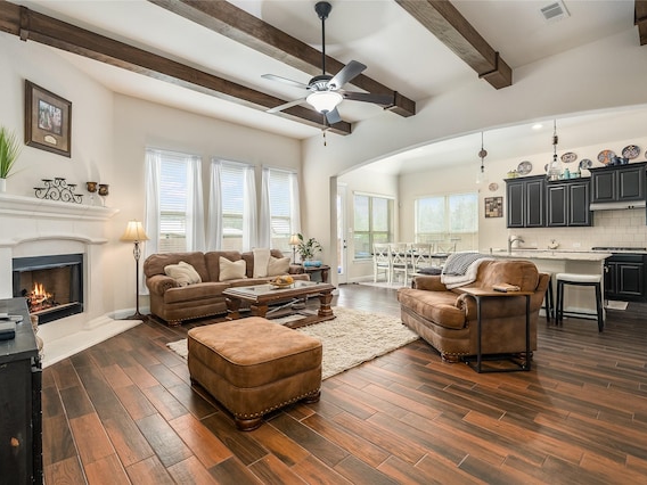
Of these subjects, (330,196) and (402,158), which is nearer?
(330,196)

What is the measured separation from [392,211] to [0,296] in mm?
8240

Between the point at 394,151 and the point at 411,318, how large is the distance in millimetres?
2884

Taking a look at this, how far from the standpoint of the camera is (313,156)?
7074mm

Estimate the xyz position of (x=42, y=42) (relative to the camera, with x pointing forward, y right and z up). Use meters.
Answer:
(3.26, -2.64, 1.88)

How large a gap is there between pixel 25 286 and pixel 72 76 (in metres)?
2.49

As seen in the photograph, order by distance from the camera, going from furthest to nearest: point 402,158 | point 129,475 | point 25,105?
point 402,158 > point 25,105 > point 129,475

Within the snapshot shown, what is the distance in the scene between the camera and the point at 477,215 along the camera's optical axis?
27.0 ft

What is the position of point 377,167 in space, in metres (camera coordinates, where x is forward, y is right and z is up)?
(8.84, 1.39, 1.91)

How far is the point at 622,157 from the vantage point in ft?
20.0

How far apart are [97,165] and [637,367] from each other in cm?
627

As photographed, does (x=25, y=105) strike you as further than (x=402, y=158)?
No

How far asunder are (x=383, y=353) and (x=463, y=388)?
88cm

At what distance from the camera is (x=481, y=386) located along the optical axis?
263cm

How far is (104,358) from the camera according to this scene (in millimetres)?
3288

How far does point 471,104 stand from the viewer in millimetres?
4609

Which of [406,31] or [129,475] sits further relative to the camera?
[406,31]

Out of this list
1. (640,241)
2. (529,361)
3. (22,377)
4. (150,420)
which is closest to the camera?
(22,377)

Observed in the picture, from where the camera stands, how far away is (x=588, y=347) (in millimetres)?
3465

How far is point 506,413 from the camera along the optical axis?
2.22 metres

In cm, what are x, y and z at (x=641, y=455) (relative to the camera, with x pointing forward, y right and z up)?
(179, 165, -111)

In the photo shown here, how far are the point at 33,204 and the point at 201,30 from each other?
93.9 inches

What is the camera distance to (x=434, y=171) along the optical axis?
29.6 feet
